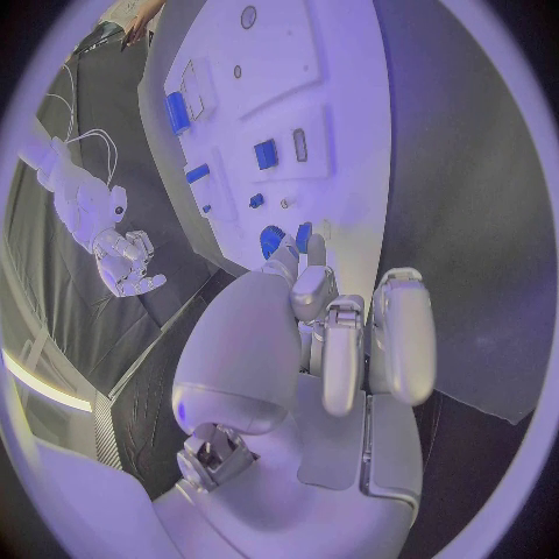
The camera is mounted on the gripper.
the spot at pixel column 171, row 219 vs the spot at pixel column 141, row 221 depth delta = 17.4 centimetres.
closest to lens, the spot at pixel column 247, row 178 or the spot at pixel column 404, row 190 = The spot at pixel column 404, row 190.
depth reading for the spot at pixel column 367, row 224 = 13.2 centimetres.
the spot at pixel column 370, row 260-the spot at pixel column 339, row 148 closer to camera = The spot at pixel column 339, row 148.
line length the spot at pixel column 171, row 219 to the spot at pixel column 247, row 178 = 106.1 centimetres.
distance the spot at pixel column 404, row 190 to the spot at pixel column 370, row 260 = 6.6 centimetres.
